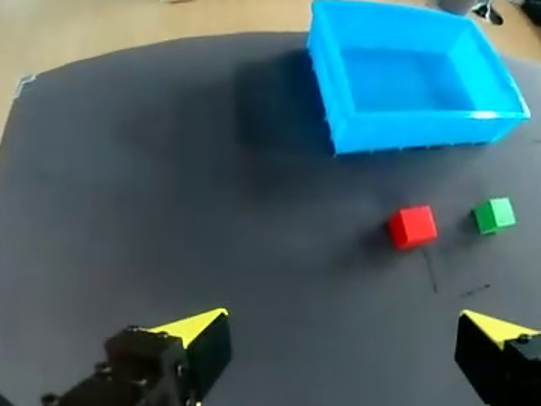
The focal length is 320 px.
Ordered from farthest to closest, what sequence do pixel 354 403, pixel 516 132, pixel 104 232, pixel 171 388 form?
pixel 516 132, pixel 104 232, pixel 354 403, pixel 171 388

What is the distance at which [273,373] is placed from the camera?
231mm

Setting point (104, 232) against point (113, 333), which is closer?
point (113, 333)

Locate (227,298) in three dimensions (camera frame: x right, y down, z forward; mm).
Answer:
(-38, 79, 253)

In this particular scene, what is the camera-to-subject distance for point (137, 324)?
0.241m

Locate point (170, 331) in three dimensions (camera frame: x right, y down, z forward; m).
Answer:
(-0.034, 0.040, 0.092)

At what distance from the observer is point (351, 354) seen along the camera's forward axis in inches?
9.29

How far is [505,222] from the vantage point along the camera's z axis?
25.0 cm

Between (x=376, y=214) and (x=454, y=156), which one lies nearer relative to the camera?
(x=376, y=214)

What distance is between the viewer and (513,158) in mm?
311

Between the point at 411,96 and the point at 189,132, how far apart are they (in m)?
0.252

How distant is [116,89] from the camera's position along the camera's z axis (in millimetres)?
326

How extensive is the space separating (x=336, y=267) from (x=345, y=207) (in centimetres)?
5.6

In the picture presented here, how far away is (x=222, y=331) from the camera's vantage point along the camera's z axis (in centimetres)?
10.7

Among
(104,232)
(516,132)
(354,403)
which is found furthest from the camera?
(516,132)

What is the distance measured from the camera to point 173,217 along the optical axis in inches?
10.89

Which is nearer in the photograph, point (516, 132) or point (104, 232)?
point (104, 232)

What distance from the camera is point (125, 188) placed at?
11.24 inches

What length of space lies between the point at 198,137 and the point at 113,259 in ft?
0.470

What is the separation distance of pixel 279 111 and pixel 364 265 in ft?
0.578

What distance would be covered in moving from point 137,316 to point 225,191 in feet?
0.454

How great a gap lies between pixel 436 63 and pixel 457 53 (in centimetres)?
3.9

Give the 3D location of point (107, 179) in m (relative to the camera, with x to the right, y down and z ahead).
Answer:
(-0.167, -0.023, 0.288)
